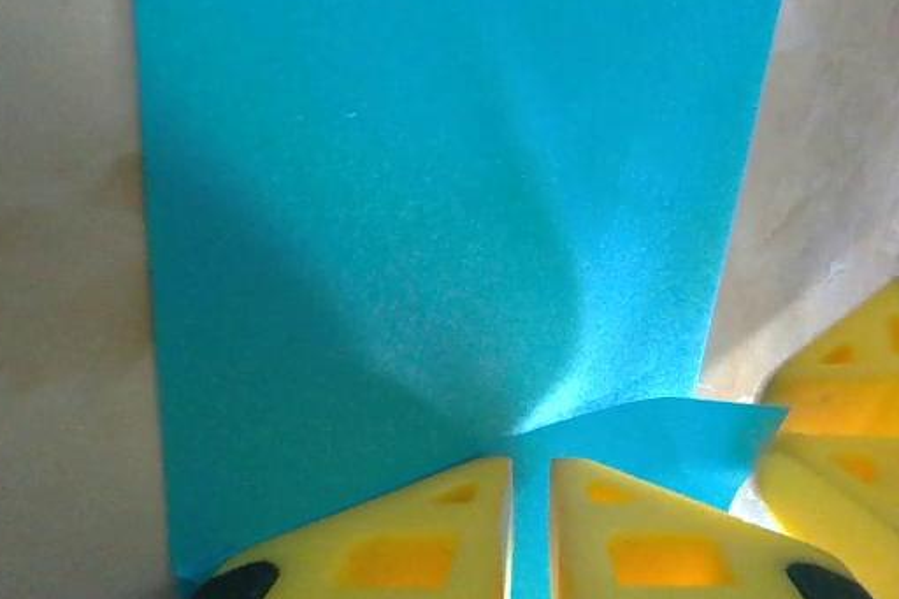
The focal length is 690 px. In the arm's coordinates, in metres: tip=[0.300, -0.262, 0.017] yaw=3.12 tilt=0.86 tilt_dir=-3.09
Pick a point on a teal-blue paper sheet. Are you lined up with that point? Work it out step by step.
Teal-blue paper sheet: at (455, 48)
Spot straight below the gripper: (509, 478)
Error right in the picture ≈ -0.007 m
Error up in the picture ≈ 0.059 m
Picture right, in the arm's axes = (cos(yaw), sin(yaw)) = (cos(3.12), sin(3.12)) = (-1.000, 0.022)
Picture up, in the arm's axes = (-sin(yaw), cos(yaw)) = (-0.022, -1.000)
Move = error right * picture right + error up * picture up = -0.007 * (-1.000, 0.022) + 0.059 * (-0.022, -1.000) = (0.006, -0.059) m
New position = tip + move = (0.300, -0.262) + (0.006, -0.059) = (0.306, -0.321) m
Length of the move = sqrt(0.006^2 + (-0.059)^2) = 0.059 m
Lined up (within 0.02 m)? 0.059 >= 0.02, so no
